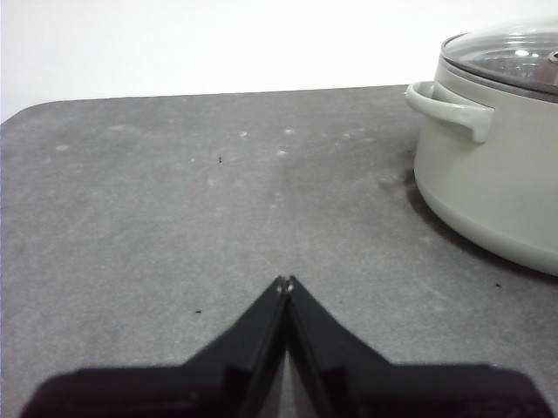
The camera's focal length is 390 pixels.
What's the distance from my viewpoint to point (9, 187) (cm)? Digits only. 43.5
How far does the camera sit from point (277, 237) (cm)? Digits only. 35.0
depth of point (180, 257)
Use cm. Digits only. 32.9
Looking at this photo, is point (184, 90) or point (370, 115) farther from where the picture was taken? point (184, 90)
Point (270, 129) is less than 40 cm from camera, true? No
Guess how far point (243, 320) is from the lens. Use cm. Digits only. 9.8
